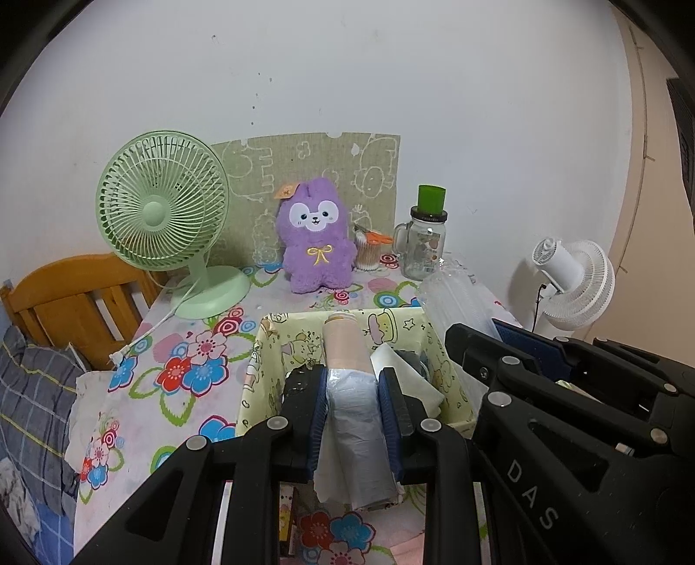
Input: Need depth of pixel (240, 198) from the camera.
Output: Approx. 49.4 centimeters
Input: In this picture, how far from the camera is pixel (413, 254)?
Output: Approx. 49.9 centimeters
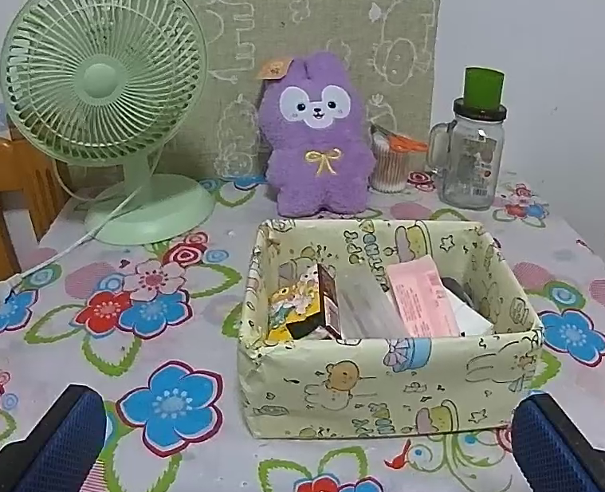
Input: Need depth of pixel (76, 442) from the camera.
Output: Approx. 9.4 centimeters
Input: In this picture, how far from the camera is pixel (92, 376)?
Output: Approx. 38.2 centimeters
